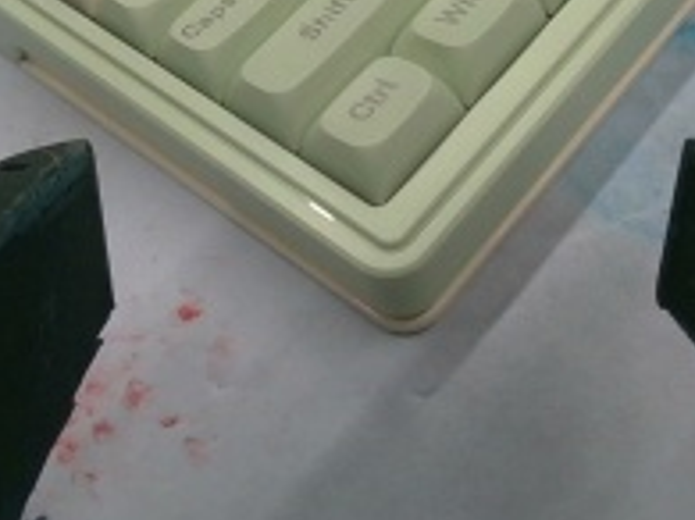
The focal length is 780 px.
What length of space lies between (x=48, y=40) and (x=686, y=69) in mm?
125

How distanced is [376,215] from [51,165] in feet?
0.16

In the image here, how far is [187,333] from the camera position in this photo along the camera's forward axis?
145mm

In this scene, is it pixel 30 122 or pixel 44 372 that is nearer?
pixel 44 372

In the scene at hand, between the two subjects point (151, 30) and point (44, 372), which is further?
point (151, 30)

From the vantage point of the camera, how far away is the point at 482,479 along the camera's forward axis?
121mm

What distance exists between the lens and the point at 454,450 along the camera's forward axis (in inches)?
4.89

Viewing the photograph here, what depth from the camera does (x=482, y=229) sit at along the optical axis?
0.13 m

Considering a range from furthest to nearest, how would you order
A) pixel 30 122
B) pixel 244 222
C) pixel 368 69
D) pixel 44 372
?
pixel 30 122 → pixel 244 222 → pixel 368 69 → pixel 44 372

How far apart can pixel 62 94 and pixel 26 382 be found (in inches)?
4.55

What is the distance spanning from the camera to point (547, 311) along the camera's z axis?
0.13 metres

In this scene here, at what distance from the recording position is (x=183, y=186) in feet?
0.53

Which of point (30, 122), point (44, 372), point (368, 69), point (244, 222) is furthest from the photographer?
point (30, 122)

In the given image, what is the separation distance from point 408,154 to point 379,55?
0.070 feet

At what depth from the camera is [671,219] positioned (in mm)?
100

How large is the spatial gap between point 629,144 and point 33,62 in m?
0.13

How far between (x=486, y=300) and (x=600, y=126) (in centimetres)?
4.1

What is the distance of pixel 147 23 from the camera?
14.3 centimetres

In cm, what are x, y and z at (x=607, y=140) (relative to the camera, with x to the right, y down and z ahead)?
(4.8, -2.2, 14.3)

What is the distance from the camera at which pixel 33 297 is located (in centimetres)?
8.4

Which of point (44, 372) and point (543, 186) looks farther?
point (543, 186)

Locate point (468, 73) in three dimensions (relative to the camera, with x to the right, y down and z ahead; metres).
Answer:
(0.020, -0.031, 0.125)

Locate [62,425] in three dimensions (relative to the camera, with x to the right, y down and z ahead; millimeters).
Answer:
(-33, 19, 89)
